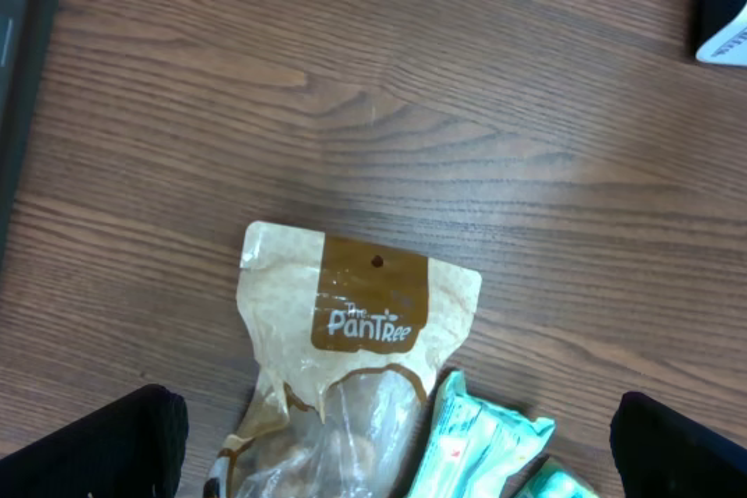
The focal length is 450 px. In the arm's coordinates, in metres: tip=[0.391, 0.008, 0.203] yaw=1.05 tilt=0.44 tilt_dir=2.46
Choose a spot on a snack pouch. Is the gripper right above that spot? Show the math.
Snack pouch: pixel (357, 308)
Spot straight below the gripper: (371, 307)
Offset right in the picture: about -0.008 m
Offset up in the picture: about -0.001 m
Picture right, in the arm's axes = (cos(yaw), sin(yaw)) = (cos(1.05), sin(1.05)) = (0.498, 0.867)
Picture up, in the arm's axes = (-sin(yaw), cos(yaw)) = (-0.867, 0.498)
Move = offset right * picture right + offset up * picture up = -0.008 * (0.498, 0.867) + (-0.001) * (-0.867, 0.498) = (-0.003, -0.007) m
Target = tip + move = (0.391, 0.008) + (-0.003, -0.007) = (0.388, 0.001) m
Length of the move = sqrt((-0.003)^2 + (-0.007)^2) = 0.008 m
Lined up (within 0.02 m)? 0.008 < 0.02, so yes
